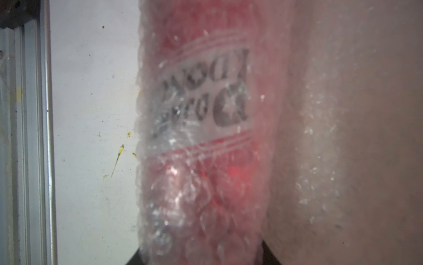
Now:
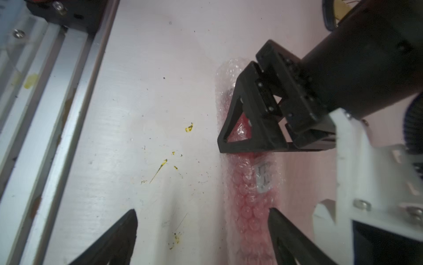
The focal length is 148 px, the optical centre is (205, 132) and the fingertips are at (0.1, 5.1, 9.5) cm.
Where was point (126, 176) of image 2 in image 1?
[89, 171]
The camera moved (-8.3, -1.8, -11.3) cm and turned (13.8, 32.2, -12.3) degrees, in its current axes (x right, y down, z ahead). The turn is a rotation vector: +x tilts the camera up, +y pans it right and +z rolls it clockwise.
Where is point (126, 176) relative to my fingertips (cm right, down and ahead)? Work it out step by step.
In image 1: (89, 171)
Lens distortion: small
Without the rotation = (89, 171) rotated by (-13.8, -32.2, 12.3) degrees = (-309, 219)
Disparity in x = -309 - 126 = -435 px
Pixels from centre = -309 - 205 = -514 px
Depth = (focal length · move right - pixels from centre · move ahead) / disparity = (148 · (-8.3) - (-514) · (-11.3)) / (-435) = (-1228.4 - 5808.2) / (-435) = -7036.6 / (-435) = 16.2 cm
Right of the camera ≈ -8.7 cm
Down from the camera ≈ 4.4 cm
Offset = (right, down, depth) - fingertips = (-8.7, 4.4, 16.2) - (0.1, 5.1, 9.5) = (-8.8, -0.7, 6.7) cm
Between the fingers? no
